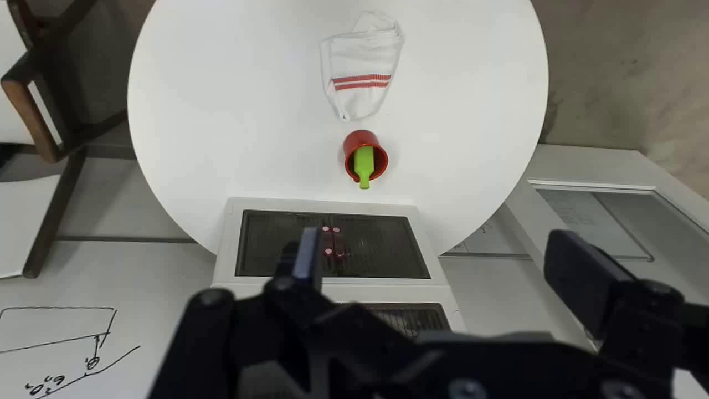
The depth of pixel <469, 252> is one thousand four hundred forty-one millimetres.
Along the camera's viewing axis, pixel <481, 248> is one thousand four hundred sixty-eight millimetres out.
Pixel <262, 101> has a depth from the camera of eight hundred sixty-five millimetres.
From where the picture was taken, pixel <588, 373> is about eighty-three millimetres away.
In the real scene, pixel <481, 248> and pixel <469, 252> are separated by fifty-eight millimetres, point to point.
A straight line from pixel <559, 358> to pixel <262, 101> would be eight hundred forty-seven millimetres long.
